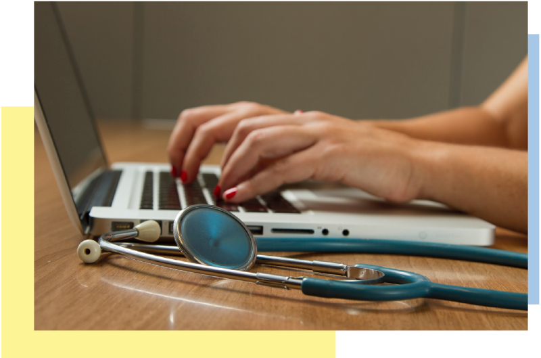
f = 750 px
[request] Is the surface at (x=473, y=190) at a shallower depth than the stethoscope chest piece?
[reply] nope
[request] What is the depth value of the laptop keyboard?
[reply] 50.2 centimetres
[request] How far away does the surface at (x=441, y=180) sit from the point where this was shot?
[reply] 48.2 centimetres
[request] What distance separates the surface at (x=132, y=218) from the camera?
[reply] 39.9 centimetres
